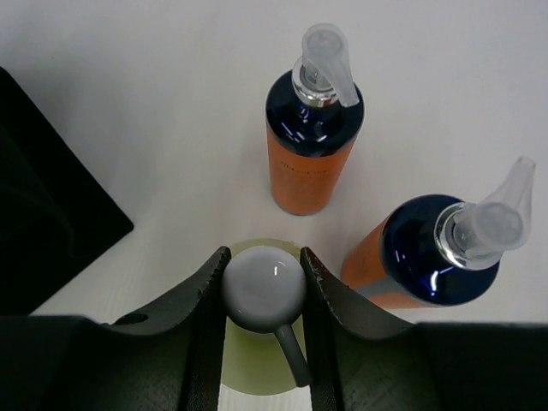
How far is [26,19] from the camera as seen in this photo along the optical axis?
385 mm

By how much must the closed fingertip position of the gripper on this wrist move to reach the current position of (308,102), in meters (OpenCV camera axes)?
(0.020, -0.071, 0.012)

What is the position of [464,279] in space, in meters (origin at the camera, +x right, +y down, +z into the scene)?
(0.085, 0.032, 0.148)

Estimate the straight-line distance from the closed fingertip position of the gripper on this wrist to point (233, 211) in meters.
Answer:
0.163

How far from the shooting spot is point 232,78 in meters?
0.352

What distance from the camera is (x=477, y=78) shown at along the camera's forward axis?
345 mm

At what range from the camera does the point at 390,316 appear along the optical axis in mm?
80

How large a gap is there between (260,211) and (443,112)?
8.21 inches

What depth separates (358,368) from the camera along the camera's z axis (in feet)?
0.177

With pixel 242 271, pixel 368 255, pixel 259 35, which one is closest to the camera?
pixel 242 271

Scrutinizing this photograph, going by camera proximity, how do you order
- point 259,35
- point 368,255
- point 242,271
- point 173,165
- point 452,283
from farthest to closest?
point 259,35 > point 173,165 > point 368,255 > point 452,283 > point 242,271

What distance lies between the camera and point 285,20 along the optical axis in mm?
374

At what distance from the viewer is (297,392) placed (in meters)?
0.260

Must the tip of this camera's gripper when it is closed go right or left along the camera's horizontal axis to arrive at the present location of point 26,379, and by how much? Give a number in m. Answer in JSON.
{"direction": "left", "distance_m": 0.019}

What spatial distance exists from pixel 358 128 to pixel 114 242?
9.16 inches

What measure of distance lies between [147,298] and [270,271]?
8.16 inches

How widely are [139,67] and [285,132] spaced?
0.853ft

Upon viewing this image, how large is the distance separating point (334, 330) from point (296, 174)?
5.85 inches

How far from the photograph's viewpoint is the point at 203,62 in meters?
0.359

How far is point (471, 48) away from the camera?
357mm

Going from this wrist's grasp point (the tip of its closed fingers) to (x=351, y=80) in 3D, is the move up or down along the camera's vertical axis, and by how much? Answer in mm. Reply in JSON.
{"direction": "up", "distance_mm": 72}

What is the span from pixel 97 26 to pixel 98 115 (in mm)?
120

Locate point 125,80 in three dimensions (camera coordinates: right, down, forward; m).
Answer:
(-0.158, -0.136, 0.355)

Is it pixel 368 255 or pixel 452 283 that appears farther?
pixel 368 255

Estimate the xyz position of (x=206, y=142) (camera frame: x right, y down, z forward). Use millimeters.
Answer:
(-66, -65, 330)

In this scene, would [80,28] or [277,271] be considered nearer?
[277,271]
